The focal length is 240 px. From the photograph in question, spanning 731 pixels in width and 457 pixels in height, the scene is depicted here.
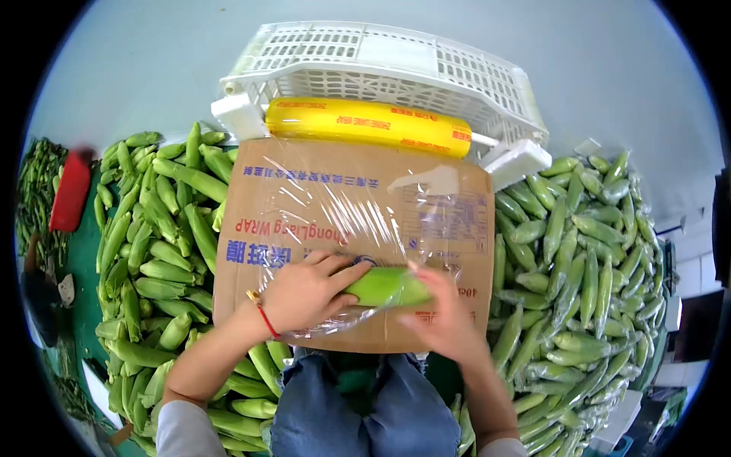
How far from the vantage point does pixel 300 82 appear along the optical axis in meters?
0.42

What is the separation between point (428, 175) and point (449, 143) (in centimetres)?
10.3

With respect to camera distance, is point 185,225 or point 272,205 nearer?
point 272,205

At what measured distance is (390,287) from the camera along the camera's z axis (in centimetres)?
32.2

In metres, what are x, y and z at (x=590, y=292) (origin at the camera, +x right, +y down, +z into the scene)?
(0.646, 0.189, 0.450)

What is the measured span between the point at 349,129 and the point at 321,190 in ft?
0.44

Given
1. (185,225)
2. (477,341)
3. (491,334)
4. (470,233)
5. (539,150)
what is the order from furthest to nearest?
(491,334) > (185,225) > (470,233) > (539,150) > (477,341)

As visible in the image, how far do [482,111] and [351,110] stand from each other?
0.31 meters

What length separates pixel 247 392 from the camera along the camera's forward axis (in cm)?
42.8

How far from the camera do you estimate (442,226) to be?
0.39m

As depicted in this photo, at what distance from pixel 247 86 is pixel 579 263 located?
3.038ft

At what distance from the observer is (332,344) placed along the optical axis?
34.0 cm

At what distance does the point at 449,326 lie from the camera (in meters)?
0.25

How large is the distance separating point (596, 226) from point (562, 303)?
11.70 inches

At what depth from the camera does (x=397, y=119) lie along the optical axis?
414 mm

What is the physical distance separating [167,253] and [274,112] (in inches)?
20.39

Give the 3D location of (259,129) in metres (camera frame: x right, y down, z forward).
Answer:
(-0.202, -0.176, 0.354)

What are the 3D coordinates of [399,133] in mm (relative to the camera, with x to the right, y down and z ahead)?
(49, -181, 422)

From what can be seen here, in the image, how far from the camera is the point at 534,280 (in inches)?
21.62

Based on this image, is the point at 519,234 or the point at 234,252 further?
the point at 519,234

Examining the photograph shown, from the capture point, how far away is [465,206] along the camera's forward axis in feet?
1.33

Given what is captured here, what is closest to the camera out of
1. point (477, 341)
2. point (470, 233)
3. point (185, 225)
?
point (477, 341)

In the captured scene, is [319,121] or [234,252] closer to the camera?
[234,252]
